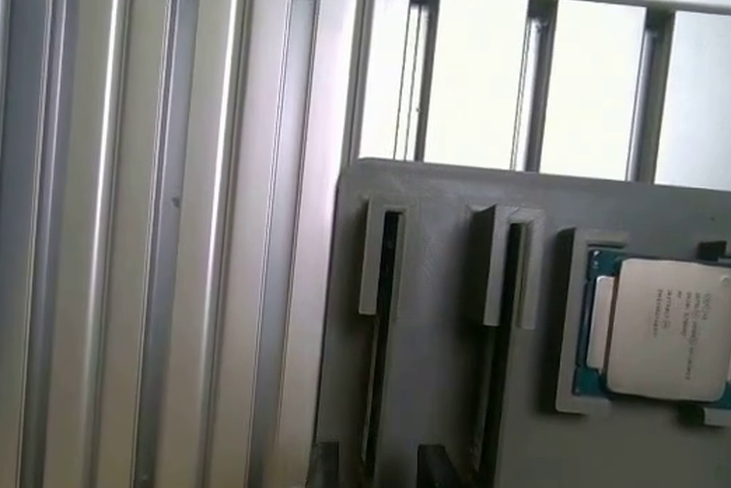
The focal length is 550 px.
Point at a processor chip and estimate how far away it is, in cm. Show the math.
Position in the image: (674, 306)
Endpoints: (663, 399), (681, 261)
Size in the image = sqrt((681 - 663)^2 + (399 - 261)^2) = 139 px
True size ≈ 4.3 cm
Distance = focal length * true size / size in the image = 550 * 4.3 / 139 = 17.0 cm
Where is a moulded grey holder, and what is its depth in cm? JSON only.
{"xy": [453, 320], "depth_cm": 18.2}
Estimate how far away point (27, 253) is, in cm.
19.1
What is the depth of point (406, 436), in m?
0.184
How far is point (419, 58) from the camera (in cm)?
18.9
